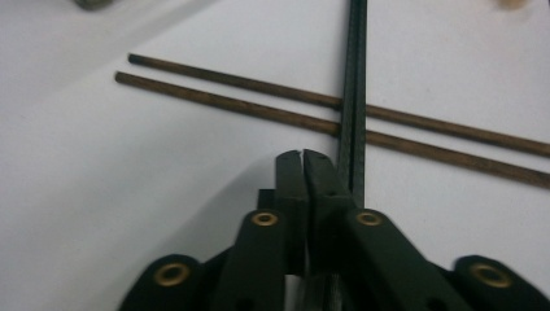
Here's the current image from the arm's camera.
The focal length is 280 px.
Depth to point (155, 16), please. about 0.149 metres
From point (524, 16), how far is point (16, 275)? about 0.300 metres
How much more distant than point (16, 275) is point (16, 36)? about 0.033 metres
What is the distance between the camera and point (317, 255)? about 0.079 metres
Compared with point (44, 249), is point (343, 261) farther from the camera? nope
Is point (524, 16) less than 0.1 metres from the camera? nope
